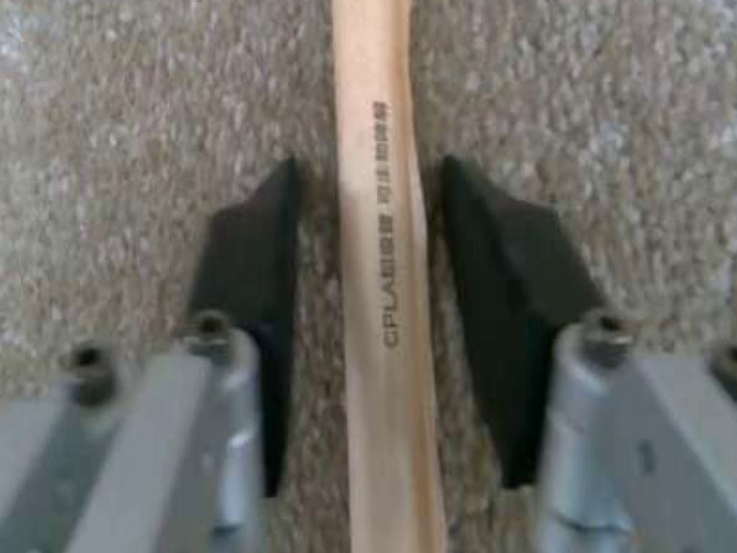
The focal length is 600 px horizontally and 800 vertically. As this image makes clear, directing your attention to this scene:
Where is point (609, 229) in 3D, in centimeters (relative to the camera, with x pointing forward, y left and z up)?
(13.7, -5.3, 0.8)

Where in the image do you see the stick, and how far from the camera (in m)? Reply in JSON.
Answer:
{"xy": [374, 74], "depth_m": 0.120}

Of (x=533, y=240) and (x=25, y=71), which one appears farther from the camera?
(x=25, y=71)

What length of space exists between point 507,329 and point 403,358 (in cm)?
2.4

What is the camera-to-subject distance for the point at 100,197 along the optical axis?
0.14m

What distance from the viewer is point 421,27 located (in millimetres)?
143

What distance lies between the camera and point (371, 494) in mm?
110

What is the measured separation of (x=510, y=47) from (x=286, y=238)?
70mm

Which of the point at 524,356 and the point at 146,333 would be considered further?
the point at 146,333

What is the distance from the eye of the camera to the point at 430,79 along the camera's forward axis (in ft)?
0.46

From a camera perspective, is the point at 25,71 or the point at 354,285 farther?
the point at 25,71

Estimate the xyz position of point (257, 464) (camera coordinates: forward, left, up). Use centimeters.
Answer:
(8.8, 1.6, -2.0)

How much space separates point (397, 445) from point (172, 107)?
3.26 inches

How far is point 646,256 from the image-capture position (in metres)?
0.14

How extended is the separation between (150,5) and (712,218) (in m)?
0.14

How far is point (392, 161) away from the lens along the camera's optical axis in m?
0.12

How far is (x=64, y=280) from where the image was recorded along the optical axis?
0.14 m

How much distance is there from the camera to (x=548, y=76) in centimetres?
14.0
